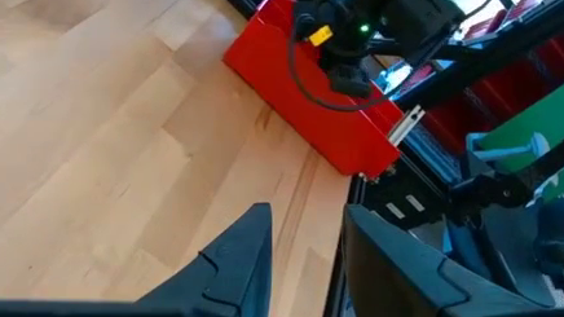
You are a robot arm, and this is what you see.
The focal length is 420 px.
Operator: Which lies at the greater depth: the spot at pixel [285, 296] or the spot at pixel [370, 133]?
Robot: Of the spot at pixel [285, 296] and the spot at pixel [370, 133], the more distant from the viewpoint is the spot at pixel [370, 133].
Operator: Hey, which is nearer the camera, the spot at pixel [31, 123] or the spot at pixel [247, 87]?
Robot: In the comparison between the spot at pixel [31, 123] and the spot at pixel [247, 87], the closer to the camera is the spot at pixel [31, 123].
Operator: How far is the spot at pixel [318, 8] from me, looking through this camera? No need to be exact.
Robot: The z-distance from the camera to the spot at pixel [318, 8] is 526mm.
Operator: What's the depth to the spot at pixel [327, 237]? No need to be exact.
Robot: Looking through the camera, the spot at pixel [327, 237] is about 564mm away.
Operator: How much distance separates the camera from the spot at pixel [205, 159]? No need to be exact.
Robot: Relative to the camera, the spot at pixel [205, 159] sits at a depth of 479mm.
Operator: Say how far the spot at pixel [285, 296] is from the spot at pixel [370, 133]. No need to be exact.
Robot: A string stretched from the spot at pixel [285, 296] to the spot at pixel [370, 133] would measure 254mm.
